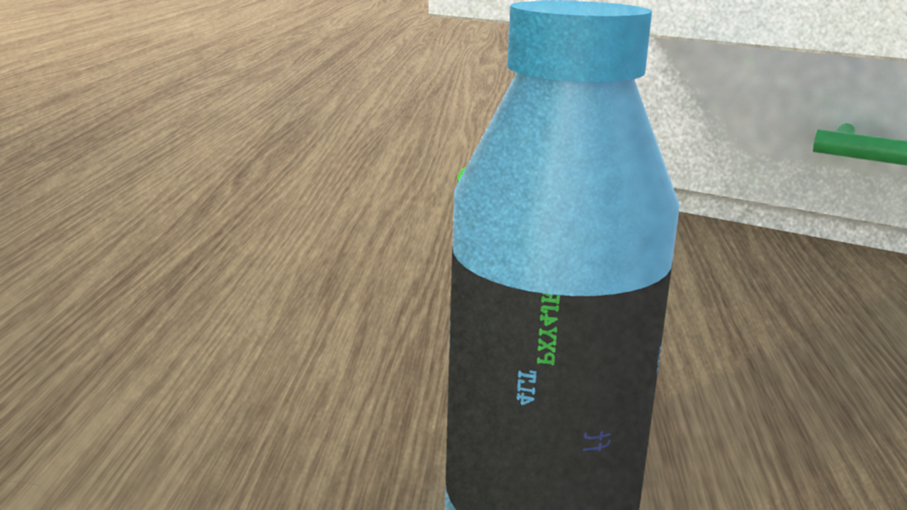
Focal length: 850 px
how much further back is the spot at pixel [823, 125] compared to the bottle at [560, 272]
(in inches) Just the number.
9.7
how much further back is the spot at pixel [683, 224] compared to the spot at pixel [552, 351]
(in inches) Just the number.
11.1
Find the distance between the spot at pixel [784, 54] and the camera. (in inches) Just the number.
16.7
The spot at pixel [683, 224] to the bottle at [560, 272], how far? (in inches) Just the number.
12.1
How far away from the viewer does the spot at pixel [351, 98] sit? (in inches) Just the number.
29.6
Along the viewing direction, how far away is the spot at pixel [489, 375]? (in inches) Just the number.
7.6
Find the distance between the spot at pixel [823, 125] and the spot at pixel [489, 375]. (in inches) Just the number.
12.0
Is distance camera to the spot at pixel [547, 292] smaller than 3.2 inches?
No
